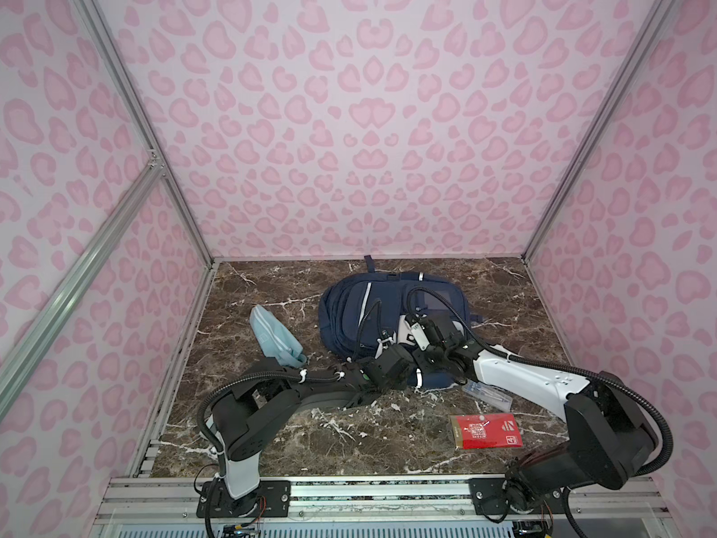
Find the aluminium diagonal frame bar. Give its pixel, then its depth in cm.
(153, 168), 91.3 cm
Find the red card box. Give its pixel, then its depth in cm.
(470, 432), 83.5 cm
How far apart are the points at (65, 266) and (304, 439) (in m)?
0.642
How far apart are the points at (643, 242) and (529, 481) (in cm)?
61.4
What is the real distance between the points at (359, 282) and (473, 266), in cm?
43.7
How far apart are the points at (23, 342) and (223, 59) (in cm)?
71.1
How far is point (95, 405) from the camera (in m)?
0.748
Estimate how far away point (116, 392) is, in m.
0.808
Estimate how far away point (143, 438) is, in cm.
88.7
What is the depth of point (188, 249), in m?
1.162
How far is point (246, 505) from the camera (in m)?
0.650
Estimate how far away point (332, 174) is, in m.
1.017
